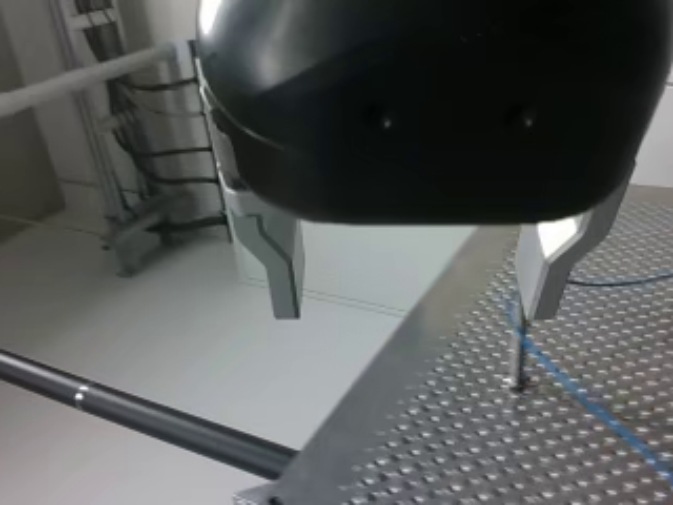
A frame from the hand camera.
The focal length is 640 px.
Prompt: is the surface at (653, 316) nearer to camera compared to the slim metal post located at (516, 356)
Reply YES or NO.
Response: NO.

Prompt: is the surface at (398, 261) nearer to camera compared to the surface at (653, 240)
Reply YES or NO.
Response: NO.

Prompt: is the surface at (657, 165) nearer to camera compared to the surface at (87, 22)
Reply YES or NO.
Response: YES.

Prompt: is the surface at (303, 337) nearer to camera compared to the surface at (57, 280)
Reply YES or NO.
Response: YES.

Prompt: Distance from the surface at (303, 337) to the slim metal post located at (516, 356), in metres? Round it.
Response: 1.3 meters.

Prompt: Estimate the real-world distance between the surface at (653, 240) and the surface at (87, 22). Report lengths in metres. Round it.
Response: 1.8 meters.

